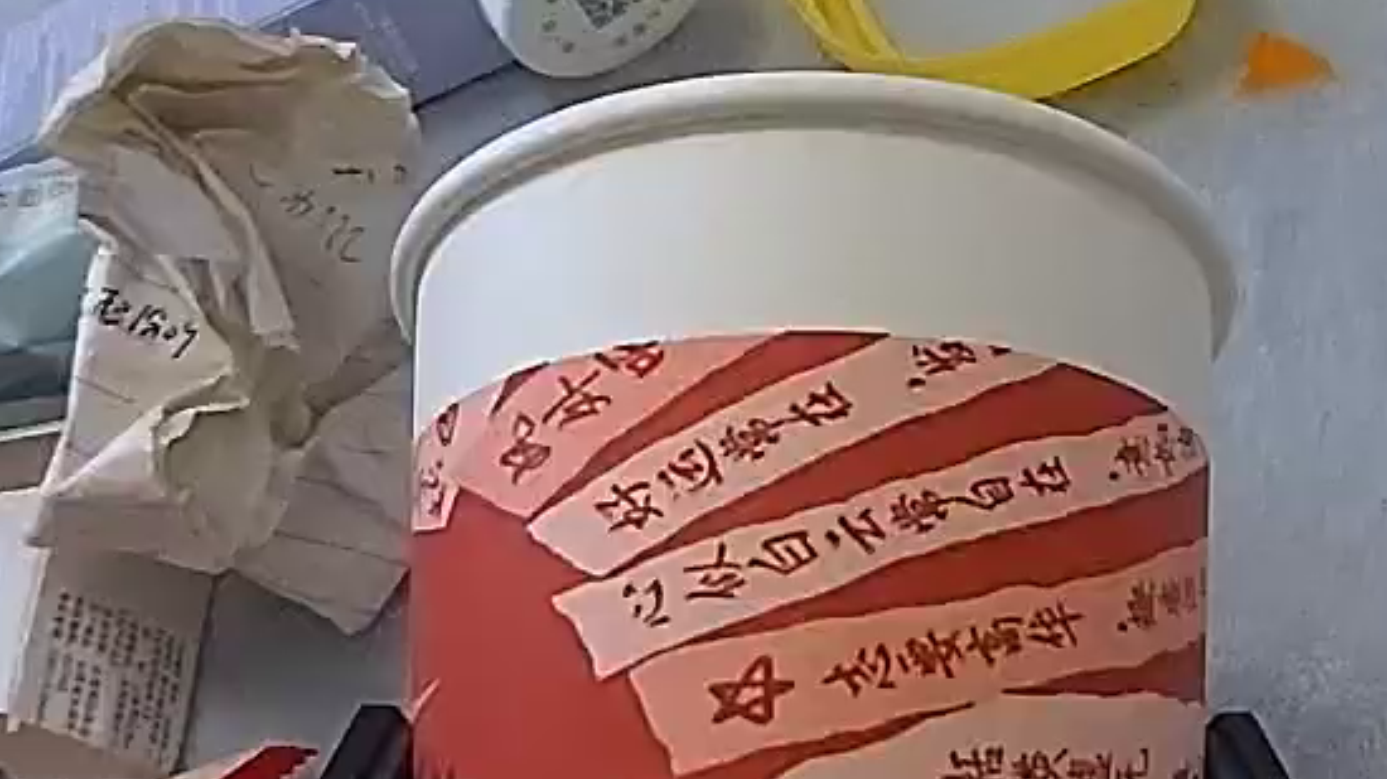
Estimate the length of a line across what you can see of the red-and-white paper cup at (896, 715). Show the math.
Real span ≈ 5.3 cm
Edge pixels: (414, 715), (1201, 715)
Apparent span = 1201 − 414 = 787 px
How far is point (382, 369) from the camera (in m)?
0.211
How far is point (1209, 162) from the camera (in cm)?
22.5
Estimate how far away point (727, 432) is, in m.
0.094
